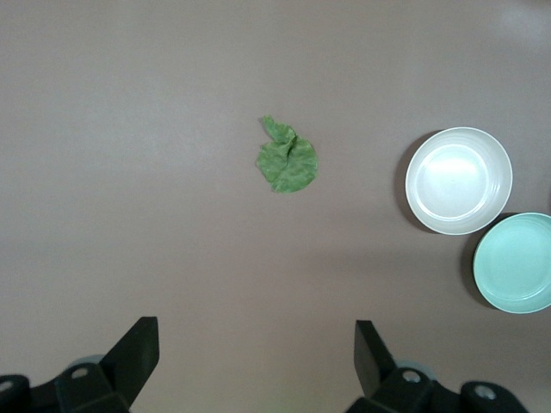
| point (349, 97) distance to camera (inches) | 24 |
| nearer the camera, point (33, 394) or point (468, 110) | point (33, 394) |
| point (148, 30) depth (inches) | 23 |
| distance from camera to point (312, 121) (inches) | 24 |
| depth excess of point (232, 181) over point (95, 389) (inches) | 21 |
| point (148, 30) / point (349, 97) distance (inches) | 15 |
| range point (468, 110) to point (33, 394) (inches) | 28 |
